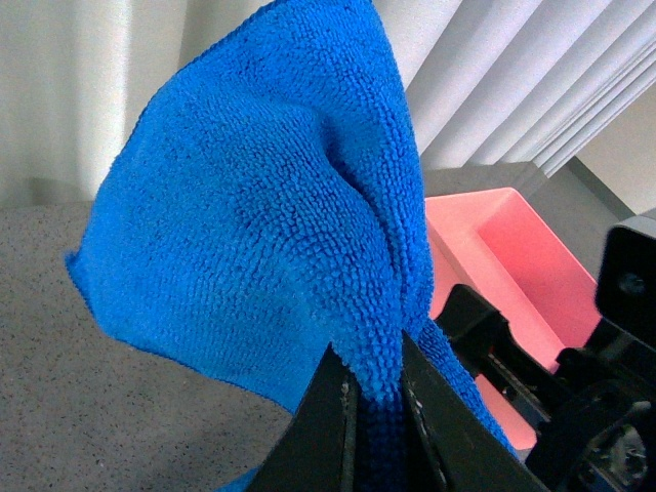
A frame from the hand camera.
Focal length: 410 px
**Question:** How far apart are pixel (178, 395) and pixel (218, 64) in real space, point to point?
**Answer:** About 327 millimeters apart.

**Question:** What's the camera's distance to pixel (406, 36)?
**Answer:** Around 500 millimeters.

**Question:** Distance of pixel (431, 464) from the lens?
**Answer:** Depth: 64 millimeters.

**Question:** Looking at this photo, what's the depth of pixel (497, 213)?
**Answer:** I'd say 688 millimeters.

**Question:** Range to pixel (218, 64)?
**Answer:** It's 136 millimeters away.

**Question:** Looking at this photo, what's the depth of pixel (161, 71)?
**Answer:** 377 millimeters, roughly.

